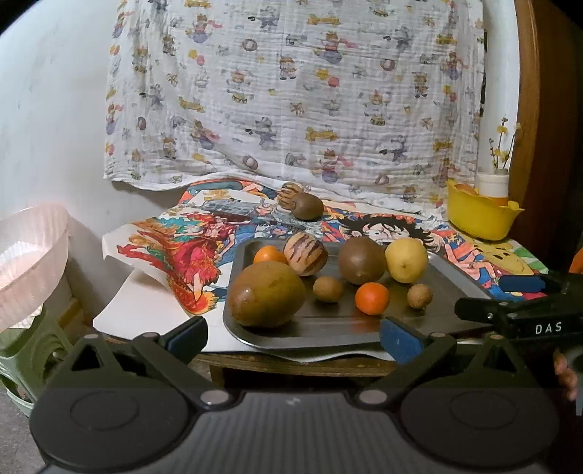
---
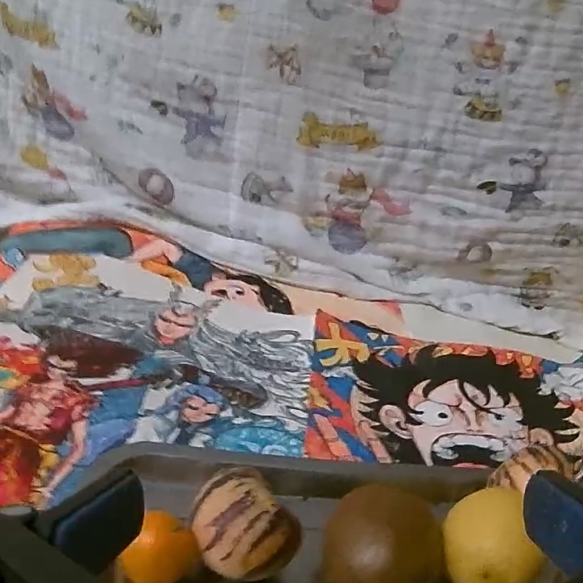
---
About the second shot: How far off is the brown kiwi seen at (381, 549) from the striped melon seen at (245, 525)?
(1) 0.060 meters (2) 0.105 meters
(1) 0.060 meters
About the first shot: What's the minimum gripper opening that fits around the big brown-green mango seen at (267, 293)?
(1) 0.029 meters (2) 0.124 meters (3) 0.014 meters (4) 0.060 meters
(4) 0.060 meters
